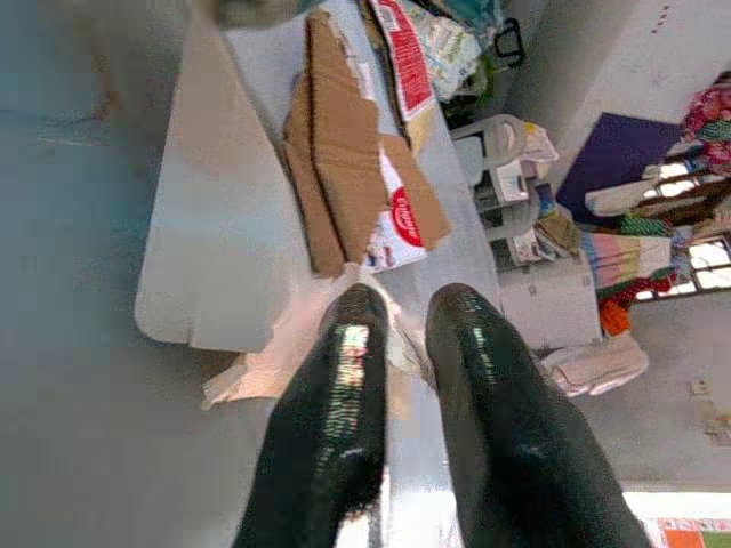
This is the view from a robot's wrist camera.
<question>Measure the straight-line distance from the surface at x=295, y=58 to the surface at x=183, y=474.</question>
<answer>approximately 15.3 cm</answer>
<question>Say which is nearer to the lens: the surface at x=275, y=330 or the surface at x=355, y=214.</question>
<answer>the surface at x=275, y=330</answer>
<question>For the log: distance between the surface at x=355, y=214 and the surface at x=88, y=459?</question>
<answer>approximately 12.9 cm</answer>
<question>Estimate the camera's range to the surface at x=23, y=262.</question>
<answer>approximately 7.6 cm</answer>
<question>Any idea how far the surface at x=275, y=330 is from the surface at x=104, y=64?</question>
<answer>approximately 6.9 cm</answer>
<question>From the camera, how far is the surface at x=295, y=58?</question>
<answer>approximately 18.3 cm</answer>
